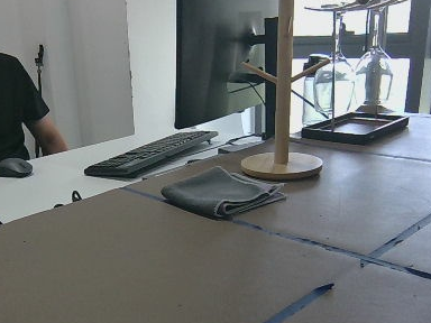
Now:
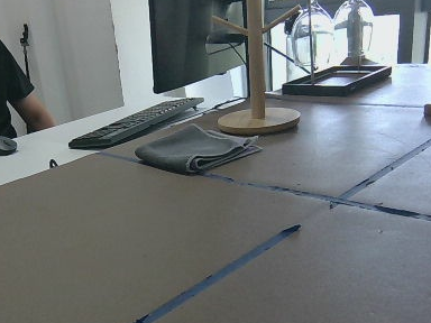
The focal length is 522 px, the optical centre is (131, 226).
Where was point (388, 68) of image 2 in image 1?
[406, 119]
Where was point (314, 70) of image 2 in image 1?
[333, 115]
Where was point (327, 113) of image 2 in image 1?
[347, 162]
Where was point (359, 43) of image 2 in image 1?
[378, 92]
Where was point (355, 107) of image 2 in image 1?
[374, 157]
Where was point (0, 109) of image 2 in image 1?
[15, 129]
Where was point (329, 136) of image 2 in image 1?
[352, 187]
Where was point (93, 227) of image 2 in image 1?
[125, 269]
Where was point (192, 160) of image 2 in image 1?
[220, 205]
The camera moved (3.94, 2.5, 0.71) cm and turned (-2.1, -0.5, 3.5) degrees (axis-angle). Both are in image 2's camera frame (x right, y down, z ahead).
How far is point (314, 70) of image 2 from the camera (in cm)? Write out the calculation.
Same point in image 1: (333, 115)
Lens distortion: small
Without the rotation = (333, 115) rotated by (2.1, 0.5, -3.5) degrees = (332, 82)
Disparity in x = 332 - 314 = 18 px
Pixels from centre = 332 - 131 = 201 px
Depth = (focal length · move right - pixels from centre · move ahead) / disparity = (522 · 3.94 - 201 · 0.71) / 18 = (2056.68 - 142.71) / 18 = 1913.97 / 18 = 106.3 cm
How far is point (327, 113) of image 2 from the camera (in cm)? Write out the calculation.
Same point in image 1: (347, 162)
Lens distortion: small
Without the rotation = (347, 162) rotated by (2.1, 0.5, -3.5) degrees = (349, 129)
Disparity in x = 349 - 327 = 22 px
Pixels from centre = 349 - 131 = 218 px
Depth = (focal length · move right - pixels from centre · move ahead) / disparity = (522 · 3.94 - 218 · 0.71) / 22 = (2056.68 - 154.78) / 22 = 1901.9 / 22 = 86.5 cm
